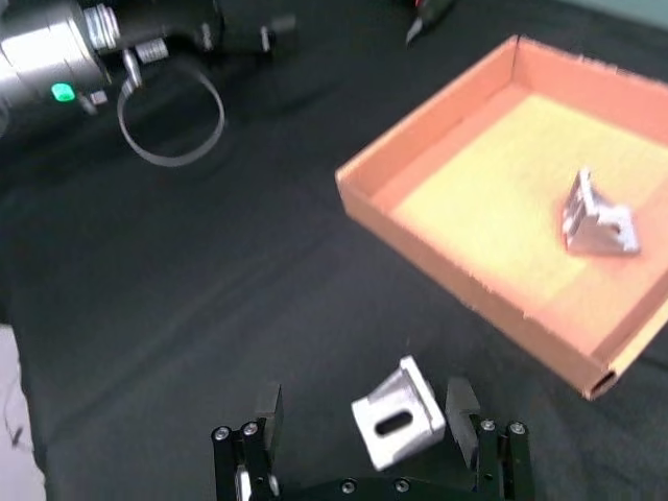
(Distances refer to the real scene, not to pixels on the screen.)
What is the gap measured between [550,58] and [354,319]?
26.0cm

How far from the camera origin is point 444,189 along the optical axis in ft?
1.024

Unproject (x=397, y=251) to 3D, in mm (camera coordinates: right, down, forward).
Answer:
(45, 0, 290)

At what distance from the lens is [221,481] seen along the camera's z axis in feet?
0.392

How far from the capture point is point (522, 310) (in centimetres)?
20.9

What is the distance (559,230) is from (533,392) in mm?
113

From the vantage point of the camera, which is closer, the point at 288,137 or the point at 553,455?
the point at 553,455

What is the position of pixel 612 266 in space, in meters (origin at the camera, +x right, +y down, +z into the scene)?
(0.174, 0.010, 0.253)

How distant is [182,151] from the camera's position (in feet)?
1.312

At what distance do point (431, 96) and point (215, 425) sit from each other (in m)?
0.326

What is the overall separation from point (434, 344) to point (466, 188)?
0.415 ft

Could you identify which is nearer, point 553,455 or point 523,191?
point 553,455

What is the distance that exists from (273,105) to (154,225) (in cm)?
16.9

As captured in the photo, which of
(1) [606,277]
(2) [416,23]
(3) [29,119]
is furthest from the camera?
(3) [29,119]

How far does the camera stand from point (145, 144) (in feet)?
1.366

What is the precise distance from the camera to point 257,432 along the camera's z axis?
0.442 ft

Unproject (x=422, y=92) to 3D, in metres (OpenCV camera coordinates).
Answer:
(0.084, -0.150, 0.386)

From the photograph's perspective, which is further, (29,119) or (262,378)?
(29,119)

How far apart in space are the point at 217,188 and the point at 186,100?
152 mm

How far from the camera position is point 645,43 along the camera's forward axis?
364 millimetres

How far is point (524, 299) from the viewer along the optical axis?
0.252m

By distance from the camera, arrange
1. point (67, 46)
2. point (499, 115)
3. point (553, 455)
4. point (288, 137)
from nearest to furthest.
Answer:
point (553, 455)
point (67, 46)
point (499, 115)
point (288, 137)

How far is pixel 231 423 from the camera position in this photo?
9.63 inches
